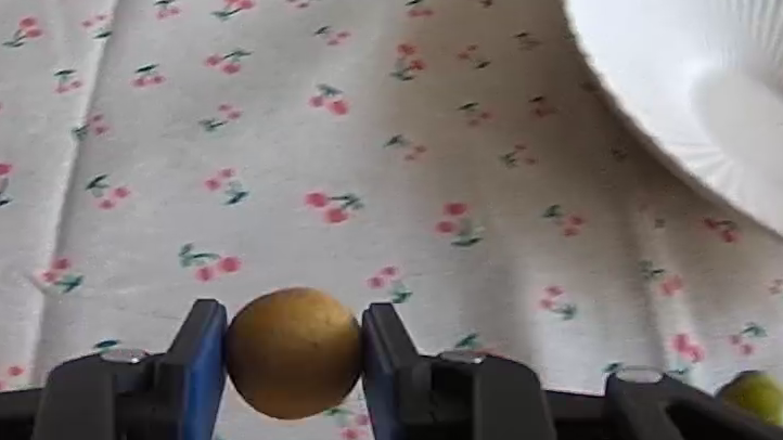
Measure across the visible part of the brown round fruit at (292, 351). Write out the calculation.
Physical span ≈ 2.3 cm
Edges: (292, 287), (292, 418)
Apparent span = 418 - 287 = 131 px
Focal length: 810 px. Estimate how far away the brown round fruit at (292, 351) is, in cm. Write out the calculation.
Depth = focal length · physical span / apparent span = 810 · 2.3 / 131 = 14.2 cm
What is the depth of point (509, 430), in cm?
8.2
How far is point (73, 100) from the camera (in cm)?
28.8
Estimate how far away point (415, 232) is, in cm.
26.4
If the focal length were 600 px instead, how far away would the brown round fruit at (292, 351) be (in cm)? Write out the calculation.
Depth = focal length · physical span / apparent span = 600 · 2.3 / 131 = 10.5 cm
